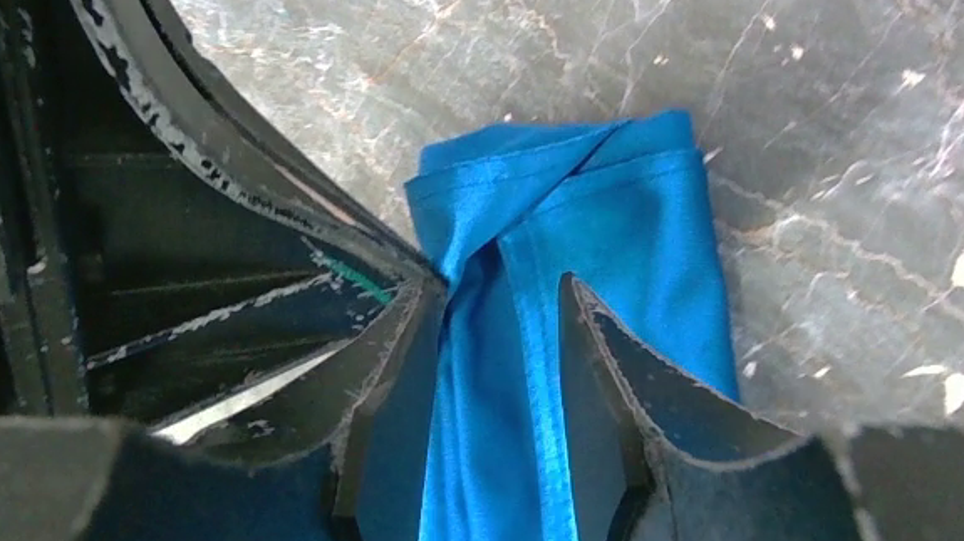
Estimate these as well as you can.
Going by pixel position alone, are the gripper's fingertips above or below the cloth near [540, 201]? Below.
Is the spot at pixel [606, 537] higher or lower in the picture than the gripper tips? Lower.
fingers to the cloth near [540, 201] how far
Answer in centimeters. 3.5 cm.
